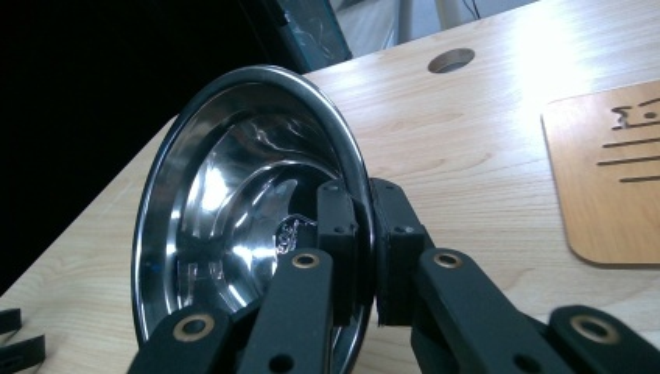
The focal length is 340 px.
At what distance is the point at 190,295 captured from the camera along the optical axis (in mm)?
183

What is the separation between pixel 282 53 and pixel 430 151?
1318 millimetres

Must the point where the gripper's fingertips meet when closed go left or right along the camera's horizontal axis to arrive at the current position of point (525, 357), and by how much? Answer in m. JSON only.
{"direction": "right", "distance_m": 0.020}

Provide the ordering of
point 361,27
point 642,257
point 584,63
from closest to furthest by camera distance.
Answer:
point 642,257, point 584,63, point 361,27

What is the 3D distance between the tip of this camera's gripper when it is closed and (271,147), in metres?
0.08

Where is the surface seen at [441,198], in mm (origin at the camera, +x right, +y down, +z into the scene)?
(79, 8, 238)

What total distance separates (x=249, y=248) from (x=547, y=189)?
182 mm

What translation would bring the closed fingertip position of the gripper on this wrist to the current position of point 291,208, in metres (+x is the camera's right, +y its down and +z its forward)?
(-0.028, 0.002, 0.062)

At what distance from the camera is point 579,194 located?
19.2 cm

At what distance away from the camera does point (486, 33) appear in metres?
0.37

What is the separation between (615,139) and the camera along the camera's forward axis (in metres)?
0.21

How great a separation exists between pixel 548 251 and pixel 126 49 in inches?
56.64

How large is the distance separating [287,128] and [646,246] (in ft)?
0.60

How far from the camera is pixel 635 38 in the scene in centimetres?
26.5

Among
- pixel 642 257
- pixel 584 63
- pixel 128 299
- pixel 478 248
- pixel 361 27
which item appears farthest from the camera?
pixel 361 27

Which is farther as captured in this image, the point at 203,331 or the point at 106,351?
the point at 106,351

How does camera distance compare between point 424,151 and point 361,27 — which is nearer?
point 424,151

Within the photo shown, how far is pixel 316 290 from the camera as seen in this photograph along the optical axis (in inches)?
2.51

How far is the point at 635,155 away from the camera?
7.61 inches

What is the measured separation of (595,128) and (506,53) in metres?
0.14

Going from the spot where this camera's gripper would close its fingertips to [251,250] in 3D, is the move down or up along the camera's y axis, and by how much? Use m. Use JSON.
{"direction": "down", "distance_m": 0.025}

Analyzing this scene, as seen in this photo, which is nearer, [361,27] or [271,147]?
[271,147]

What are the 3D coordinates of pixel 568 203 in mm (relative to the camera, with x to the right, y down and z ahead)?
(137, 9, 191)

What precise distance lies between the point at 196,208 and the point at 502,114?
0.24 m

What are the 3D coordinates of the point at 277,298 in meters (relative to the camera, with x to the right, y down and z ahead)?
(-0.009, 0.020, 0.061)

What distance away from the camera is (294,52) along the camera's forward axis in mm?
1496

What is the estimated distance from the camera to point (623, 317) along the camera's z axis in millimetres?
148
